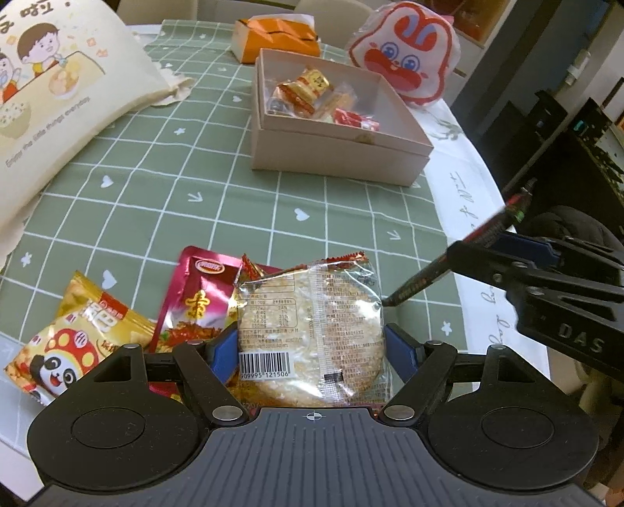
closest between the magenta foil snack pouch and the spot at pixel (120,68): the magenta foil snack pouch
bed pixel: not found
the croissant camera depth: not in the image
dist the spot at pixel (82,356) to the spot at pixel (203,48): 570 mm
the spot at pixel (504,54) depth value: 1889 mm
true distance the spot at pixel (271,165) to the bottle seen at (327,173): not visible
